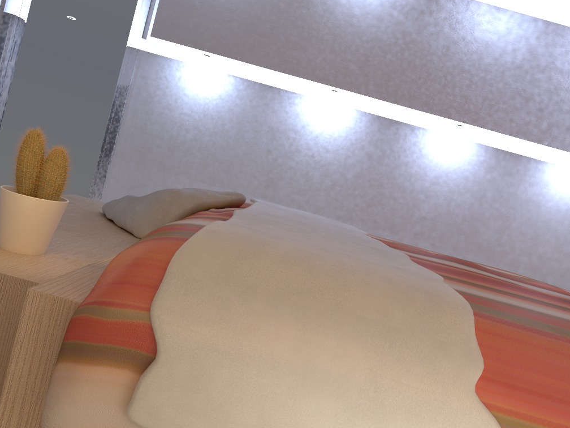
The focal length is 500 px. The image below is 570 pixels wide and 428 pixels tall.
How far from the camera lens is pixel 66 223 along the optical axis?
5.30 ft

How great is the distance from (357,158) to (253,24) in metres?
1.21

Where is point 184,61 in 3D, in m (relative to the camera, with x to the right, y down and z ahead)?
(-0.74, -1.13, 3.72)

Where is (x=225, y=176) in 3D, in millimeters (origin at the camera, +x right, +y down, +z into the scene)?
(-447, -282, 3760)

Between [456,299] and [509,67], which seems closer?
[456,299]

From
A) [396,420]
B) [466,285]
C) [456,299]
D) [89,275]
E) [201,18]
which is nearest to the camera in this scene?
[396,420]

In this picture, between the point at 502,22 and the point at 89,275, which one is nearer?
the point at 89,275

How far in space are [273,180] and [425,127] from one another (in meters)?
1.20

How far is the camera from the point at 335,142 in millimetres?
3753

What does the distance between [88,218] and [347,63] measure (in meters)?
2.29

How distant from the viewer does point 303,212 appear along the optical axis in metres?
2.25

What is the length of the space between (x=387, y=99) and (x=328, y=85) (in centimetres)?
43

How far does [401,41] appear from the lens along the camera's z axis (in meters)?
3.50

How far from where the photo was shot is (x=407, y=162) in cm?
376

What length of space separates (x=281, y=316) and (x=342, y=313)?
9cm

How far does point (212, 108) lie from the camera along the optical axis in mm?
3735

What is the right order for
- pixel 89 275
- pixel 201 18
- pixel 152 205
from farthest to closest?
pixel 201 18, pixel 152 205, pixel 89 275

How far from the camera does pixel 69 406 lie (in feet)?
2.21

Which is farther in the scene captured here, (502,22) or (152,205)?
(502,22)

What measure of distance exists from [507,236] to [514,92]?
3.49 ft

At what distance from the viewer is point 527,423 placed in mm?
697

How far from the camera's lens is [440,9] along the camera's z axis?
3.49 m

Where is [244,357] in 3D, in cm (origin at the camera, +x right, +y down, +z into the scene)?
(-5, 19, 67)
